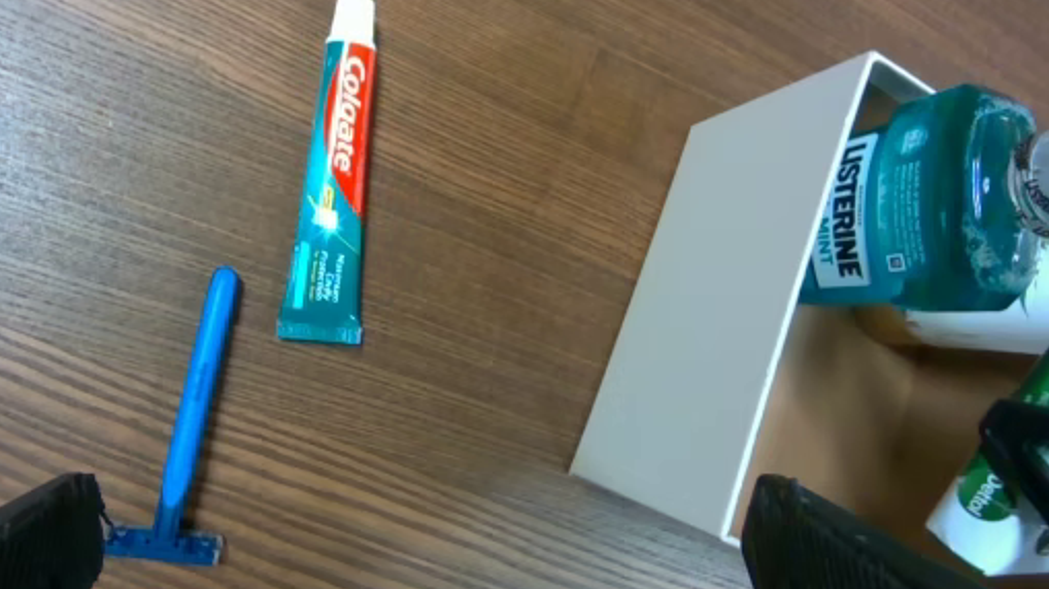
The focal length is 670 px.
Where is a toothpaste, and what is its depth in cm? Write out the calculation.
Position in the image: (318, 309)
Endpoints: (319, 340), (334, 13)
Size in the image = sqrt((334 - 319)^2 + (340 - 13)^2) = 327 px
True size: about 13.5 cm
Depth = focal length * true size / size in the image = 670 * 13.5 / 327 = 27.7 cm
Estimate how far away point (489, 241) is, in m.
0.304
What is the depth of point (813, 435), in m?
0.344
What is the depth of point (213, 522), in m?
0.261
